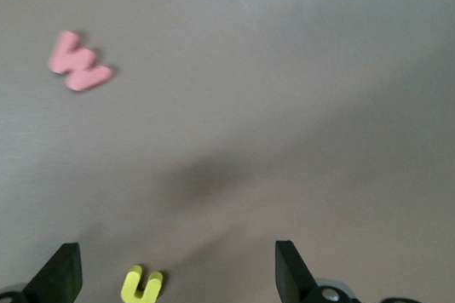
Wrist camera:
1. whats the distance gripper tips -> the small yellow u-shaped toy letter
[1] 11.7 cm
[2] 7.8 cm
[2]
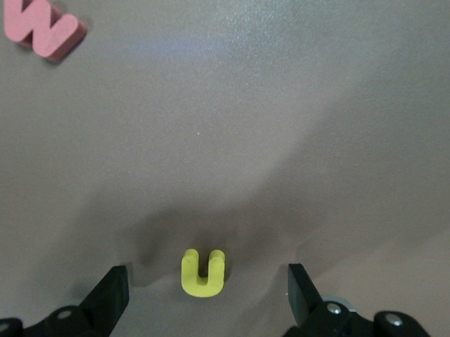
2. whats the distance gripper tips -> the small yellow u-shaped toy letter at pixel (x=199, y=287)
1.8 cm
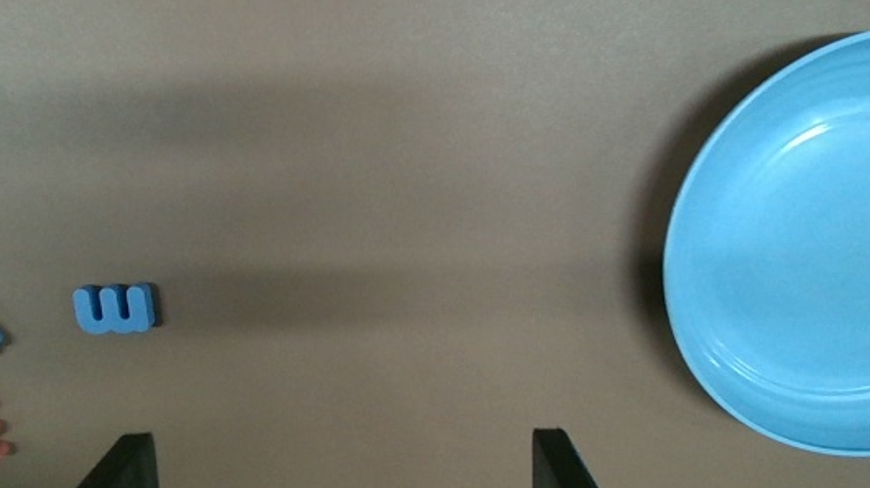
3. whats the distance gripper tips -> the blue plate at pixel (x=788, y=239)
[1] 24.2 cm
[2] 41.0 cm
[1]
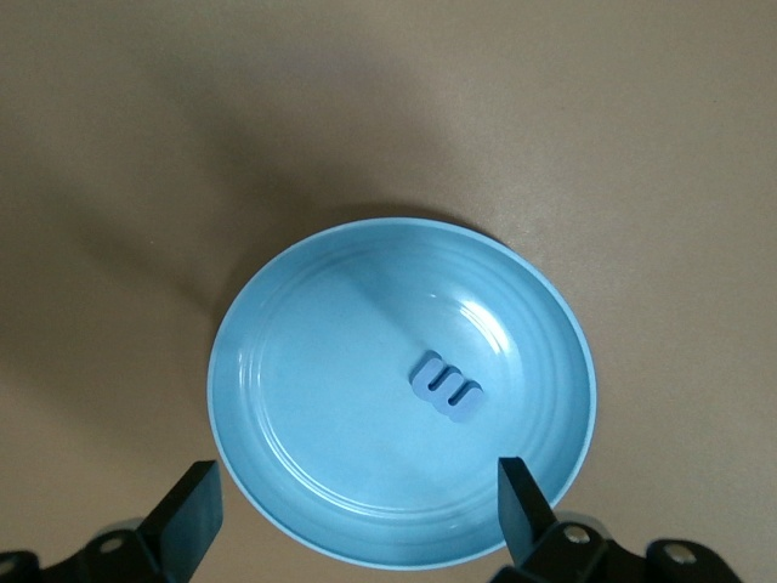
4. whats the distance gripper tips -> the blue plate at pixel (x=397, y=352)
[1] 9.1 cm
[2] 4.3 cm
[1]
